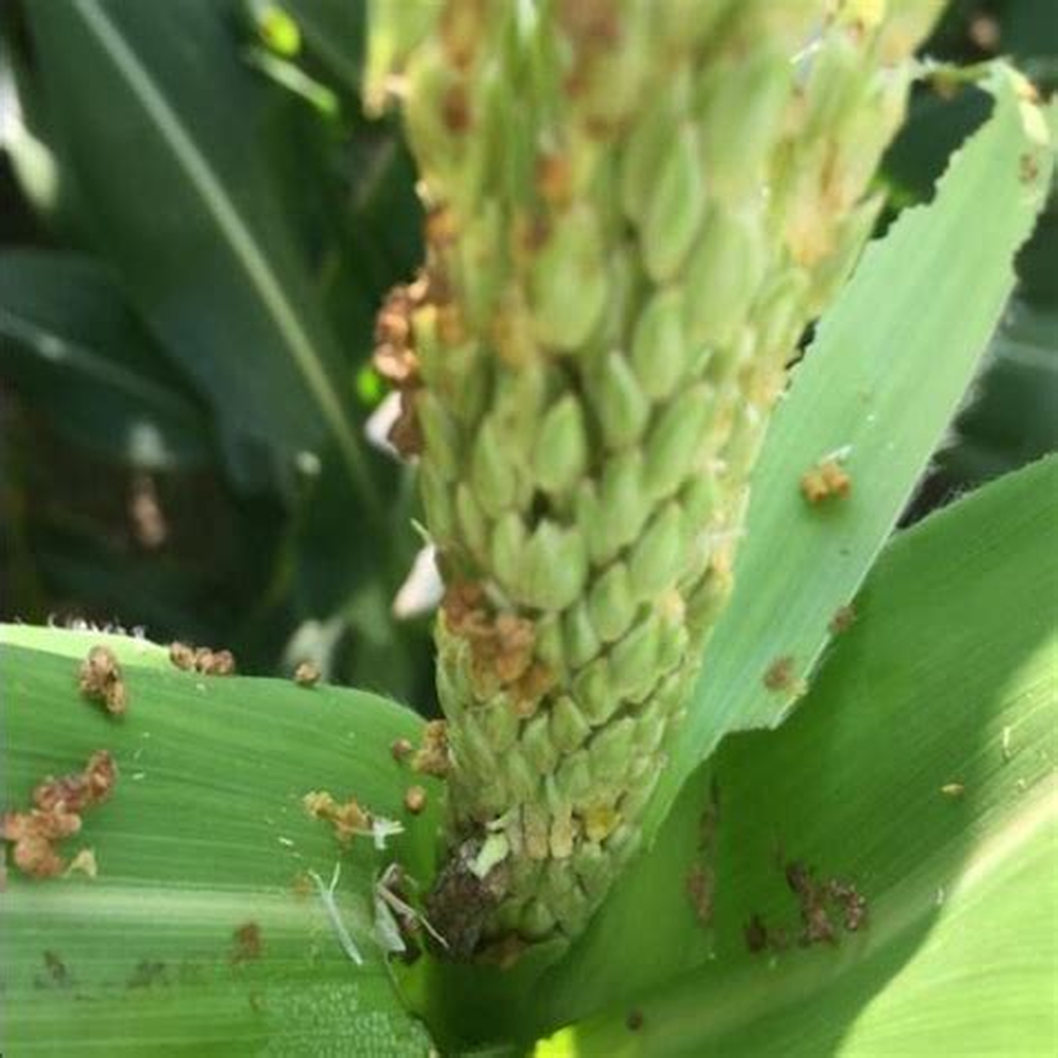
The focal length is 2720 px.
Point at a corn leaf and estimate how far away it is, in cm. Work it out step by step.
Pixel: (800, 543)
Opposite edges: (552, 1025), (1027, 108)
Size in pixels = √((1027 - 552)² + (1025 - 108)²) = 1033 px
Real size ≈ 13.0 cm
Depth = focal length × real size / size in pixels = 2720 × 13.0 / 1033 = 34.2 cm
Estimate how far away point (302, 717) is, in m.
0.314
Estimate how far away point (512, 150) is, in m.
0.224
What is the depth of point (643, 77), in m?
0.216
